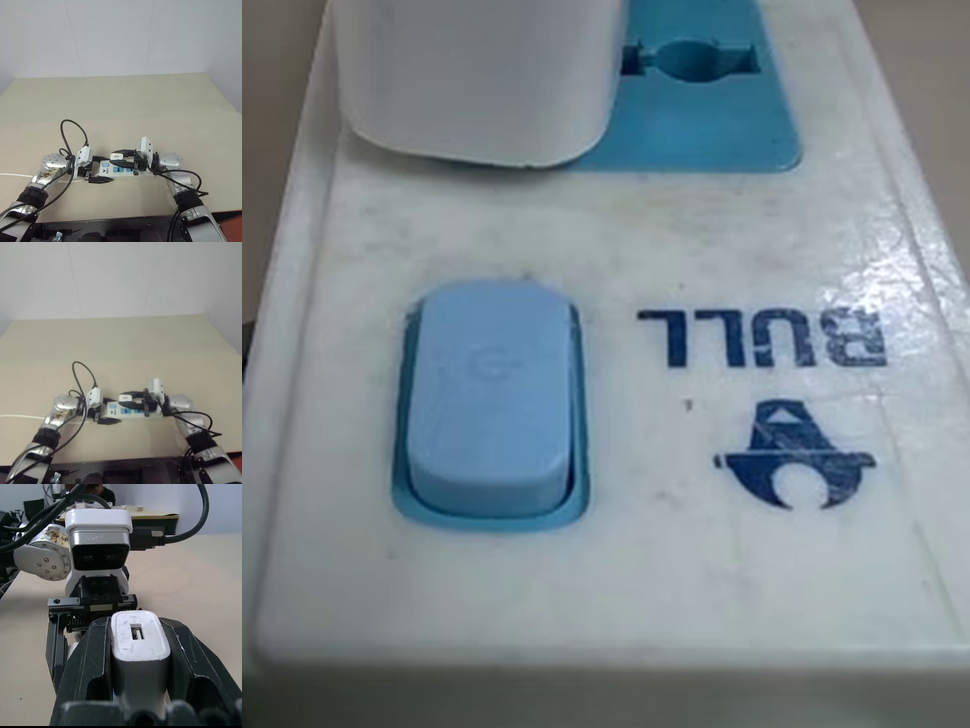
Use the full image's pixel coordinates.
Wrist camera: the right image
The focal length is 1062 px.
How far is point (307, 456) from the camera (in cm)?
7.1
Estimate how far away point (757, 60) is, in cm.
10.3
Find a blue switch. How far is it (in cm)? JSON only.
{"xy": [494, 402], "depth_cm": 7.1}
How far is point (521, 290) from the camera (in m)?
0.079
